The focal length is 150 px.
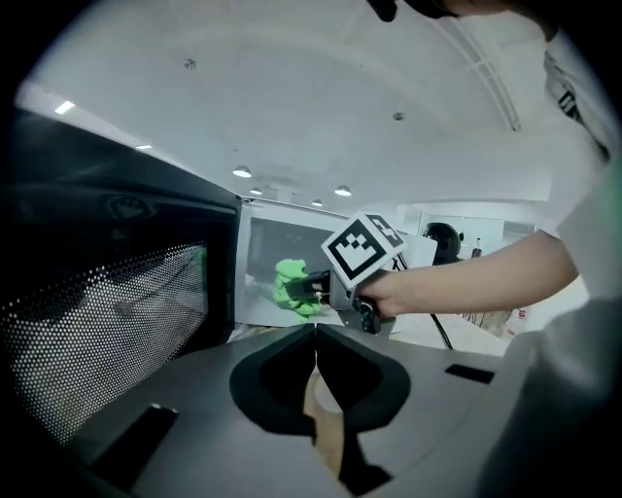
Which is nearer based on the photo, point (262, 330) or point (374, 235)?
point (374, 235)

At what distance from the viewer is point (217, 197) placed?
14.6 centimetres

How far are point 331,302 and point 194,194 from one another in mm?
187

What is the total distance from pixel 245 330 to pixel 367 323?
218 millimetres

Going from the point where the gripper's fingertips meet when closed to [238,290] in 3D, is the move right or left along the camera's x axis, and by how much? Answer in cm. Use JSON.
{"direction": "left", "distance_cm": 14.8}

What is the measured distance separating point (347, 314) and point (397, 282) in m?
0.077

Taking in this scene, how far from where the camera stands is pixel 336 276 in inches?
6.83

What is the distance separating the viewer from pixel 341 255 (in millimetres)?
165

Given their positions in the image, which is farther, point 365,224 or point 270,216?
point 270,216

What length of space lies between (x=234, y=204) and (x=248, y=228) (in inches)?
2.60

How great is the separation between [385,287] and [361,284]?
30 millimetres

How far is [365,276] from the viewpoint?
5.83 inches

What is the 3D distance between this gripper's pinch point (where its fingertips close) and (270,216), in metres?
0.207

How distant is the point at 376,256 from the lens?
14.5 centimetres

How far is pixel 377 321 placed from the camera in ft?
0.574

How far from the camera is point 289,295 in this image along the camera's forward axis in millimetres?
256

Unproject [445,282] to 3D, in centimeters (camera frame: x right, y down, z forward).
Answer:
(15.4, 3.7, 13.5)

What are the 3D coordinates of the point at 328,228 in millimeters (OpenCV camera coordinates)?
(30, -44, 285)

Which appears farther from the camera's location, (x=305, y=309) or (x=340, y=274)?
(x=305, y=309)

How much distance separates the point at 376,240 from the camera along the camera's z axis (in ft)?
0.482

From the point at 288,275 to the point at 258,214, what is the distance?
124 millimetres

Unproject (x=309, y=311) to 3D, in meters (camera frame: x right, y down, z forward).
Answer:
(-0.006, 0.111, 0.255)

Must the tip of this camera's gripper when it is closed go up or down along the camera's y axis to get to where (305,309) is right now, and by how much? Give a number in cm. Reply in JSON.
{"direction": "down", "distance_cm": 5.5}

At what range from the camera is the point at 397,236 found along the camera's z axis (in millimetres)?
172

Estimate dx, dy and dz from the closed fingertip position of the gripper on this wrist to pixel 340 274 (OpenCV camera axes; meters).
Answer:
(0.024, -0.026, 0.053)
